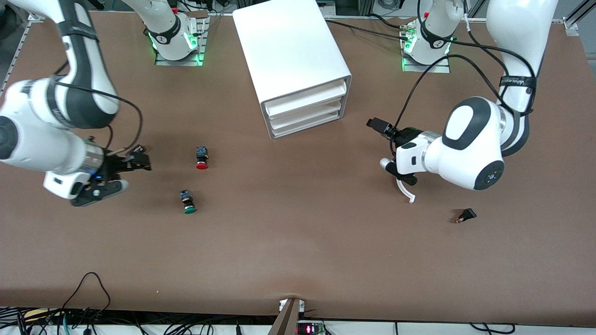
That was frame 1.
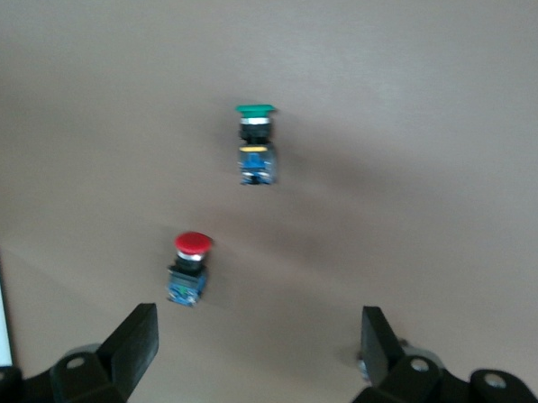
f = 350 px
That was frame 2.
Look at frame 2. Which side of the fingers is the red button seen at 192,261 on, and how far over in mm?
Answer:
90 mm left
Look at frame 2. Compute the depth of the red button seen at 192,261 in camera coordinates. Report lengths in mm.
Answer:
381 mm
